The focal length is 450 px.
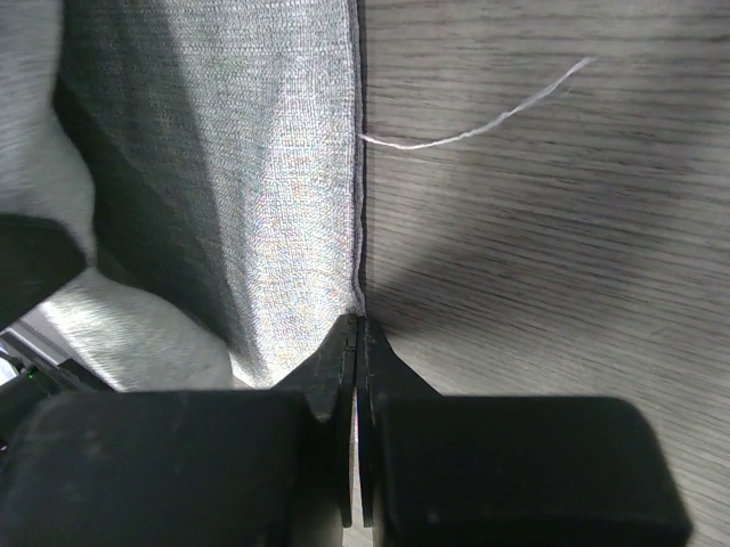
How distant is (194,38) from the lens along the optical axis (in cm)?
12.8

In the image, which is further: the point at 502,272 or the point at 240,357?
the point at 240,357

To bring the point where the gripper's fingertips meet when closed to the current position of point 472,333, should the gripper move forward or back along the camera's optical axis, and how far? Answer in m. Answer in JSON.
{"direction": "back", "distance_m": 0.022}

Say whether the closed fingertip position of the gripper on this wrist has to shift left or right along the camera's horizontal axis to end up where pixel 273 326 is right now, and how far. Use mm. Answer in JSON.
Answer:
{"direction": "left", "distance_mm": 34}

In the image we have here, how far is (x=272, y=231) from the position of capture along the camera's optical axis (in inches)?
5.84

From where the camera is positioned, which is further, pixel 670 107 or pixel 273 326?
pixel 273 326

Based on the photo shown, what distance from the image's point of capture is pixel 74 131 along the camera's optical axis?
7.17 inches

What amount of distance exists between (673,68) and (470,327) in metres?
0.075

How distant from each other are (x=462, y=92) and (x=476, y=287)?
0.049 metres

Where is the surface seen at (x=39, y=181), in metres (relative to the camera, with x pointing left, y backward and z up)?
(0.101, -0.136, 0.028)

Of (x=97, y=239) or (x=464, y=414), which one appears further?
(x=97, y=239)

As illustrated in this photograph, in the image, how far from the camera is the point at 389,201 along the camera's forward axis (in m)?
0.121

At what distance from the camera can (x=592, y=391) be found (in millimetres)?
114

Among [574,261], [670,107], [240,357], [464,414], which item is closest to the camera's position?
[464,414]

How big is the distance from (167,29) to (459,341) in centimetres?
12.7

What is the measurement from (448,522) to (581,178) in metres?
0.082

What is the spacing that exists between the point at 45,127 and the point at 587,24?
150mm

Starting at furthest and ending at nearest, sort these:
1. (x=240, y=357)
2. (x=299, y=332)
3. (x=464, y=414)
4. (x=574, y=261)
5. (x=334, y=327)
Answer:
(x=240, y=357) → (x=299, y=332) → (x=334, y=327) → (x=574, y=261) → (x=464, y=414)

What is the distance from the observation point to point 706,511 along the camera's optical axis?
11.1 centimetres

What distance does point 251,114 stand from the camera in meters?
0.130

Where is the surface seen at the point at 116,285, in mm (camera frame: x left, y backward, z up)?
(95, -169, -5)

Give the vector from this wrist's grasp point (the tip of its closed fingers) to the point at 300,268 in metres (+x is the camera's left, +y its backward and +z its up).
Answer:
(0.019, -0.001, 0.019)

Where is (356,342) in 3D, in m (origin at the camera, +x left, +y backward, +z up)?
(0.003, -0.118, -0.018)

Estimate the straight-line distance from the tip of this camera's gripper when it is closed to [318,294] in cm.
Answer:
1.7

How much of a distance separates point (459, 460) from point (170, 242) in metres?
0.178

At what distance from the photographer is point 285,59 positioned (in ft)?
0.376

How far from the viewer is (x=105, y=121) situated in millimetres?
169
